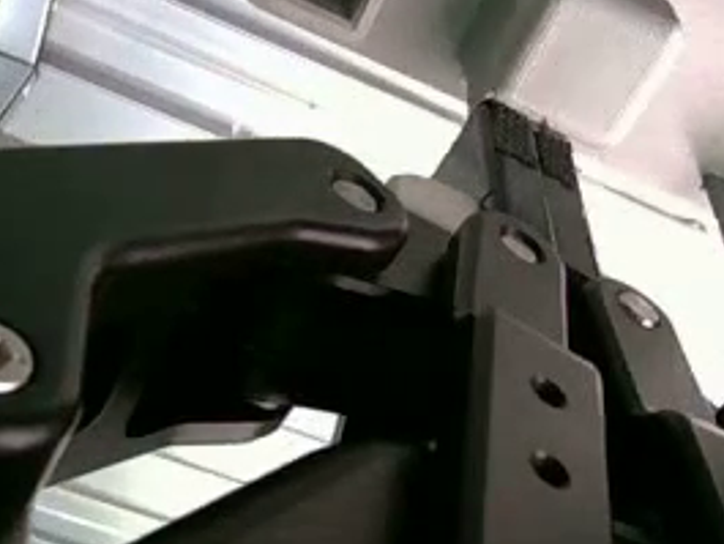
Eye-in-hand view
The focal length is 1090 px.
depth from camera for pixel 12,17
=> 35.3 cm.
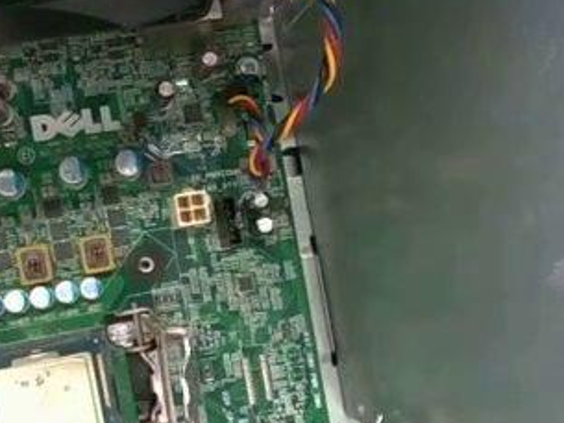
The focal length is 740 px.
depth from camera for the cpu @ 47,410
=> 20.6 cm.
